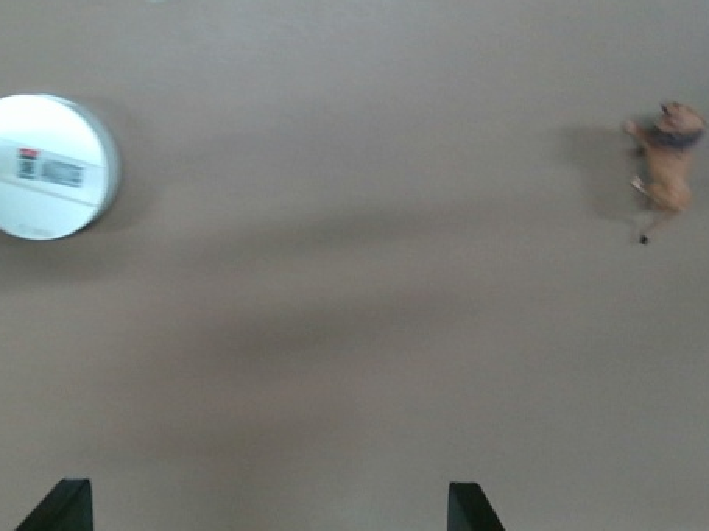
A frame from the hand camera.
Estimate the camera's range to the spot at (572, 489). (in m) The depth is 0.637 metres.
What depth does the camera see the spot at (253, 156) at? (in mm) 514 millimetres.
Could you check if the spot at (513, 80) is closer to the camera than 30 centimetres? Nope.
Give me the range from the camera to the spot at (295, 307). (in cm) 55.4 centimetres, roughly.
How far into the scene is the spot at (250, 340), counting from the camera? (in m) Roughly 0.559 metres from the viewpoint.
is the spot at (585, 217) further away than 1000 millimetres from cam Nope.
